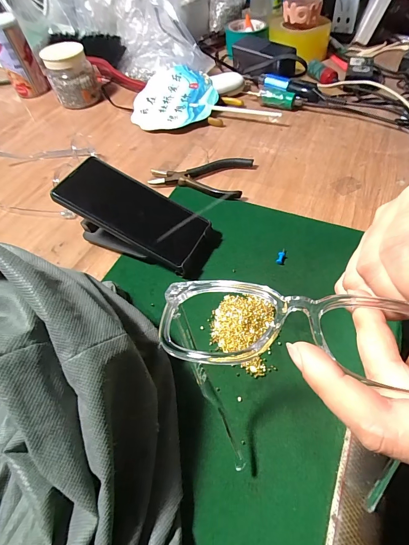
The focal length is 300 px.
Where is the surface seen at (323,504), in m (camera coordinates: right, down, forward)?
(0.087, 0.169, 0.212)

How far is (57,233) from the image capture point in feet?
1.347

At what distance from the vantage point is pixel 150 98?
572 mm

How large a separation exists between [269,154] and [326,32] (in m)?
0.393

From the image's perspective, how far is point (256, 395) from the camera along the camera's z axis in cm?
26.1

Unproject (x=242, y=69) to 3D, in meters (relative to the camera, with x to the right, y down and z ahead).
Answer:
(0.076, -0.393, 0.590)

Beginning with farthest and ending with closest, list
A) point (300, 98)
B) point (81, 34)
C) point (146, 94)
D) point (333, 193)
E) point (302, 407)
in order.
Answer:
point (81, 34) > point (146, 94) > point (300, 98) > point (333, 193) > point (302, 407)

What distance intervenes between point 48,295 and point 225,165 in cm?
32.5

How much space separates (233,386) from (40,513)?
0.507ft

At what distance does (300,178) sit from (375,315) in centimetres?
32.7

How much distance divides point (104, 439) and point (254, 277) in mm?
210

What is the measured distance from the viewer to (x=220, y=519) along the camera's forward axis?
216 millimetres

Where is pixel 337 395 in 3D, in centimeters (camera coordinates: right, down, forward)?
(4.7, 4.3, 10.2)

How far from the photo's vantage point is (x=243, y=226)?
37.8 centimetres

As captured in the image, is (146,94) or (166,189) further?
(146,94)

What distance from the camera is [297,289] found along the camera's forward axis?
31.9 cm

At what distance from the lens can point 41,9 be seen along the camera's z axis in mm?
737

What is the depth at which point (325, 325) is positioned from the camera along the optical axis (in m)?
0.289

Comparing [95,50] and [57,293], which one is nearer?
[57,293]

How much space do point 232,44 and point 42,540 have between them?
75.2 cm

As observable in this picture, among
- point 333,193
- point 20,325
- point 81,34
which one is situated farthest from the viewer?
point 81,34

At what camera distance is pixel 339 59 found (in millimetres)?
632

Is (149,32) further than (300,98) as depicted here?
Yes
